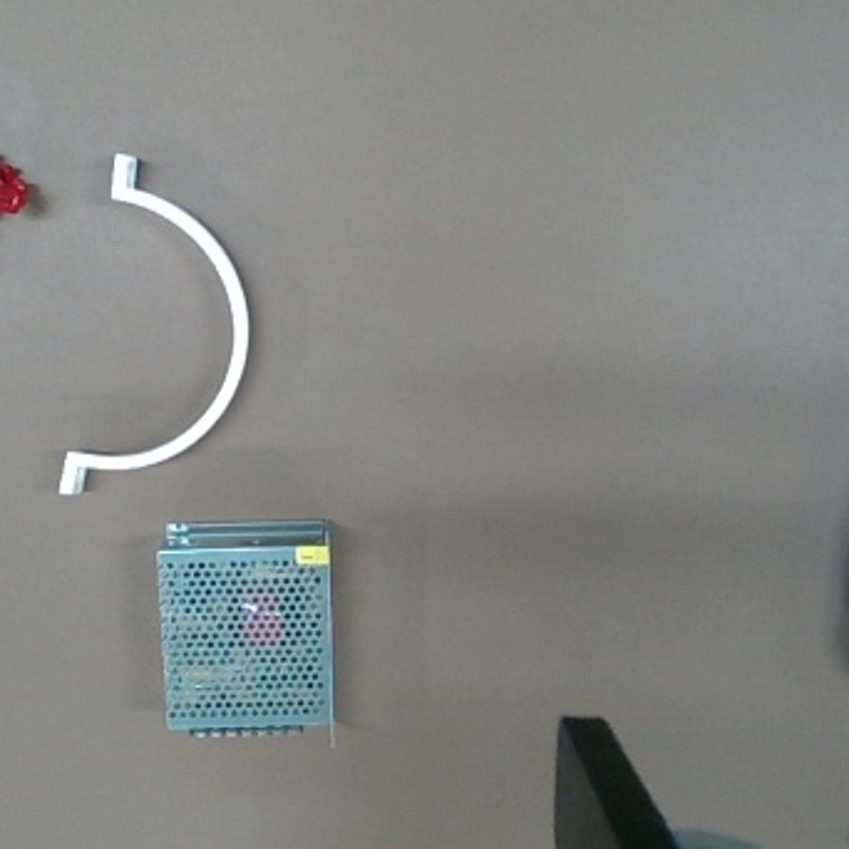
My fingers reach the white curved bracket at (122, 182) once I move 4 inches to the left, 6 inches up and 15 inches forward.
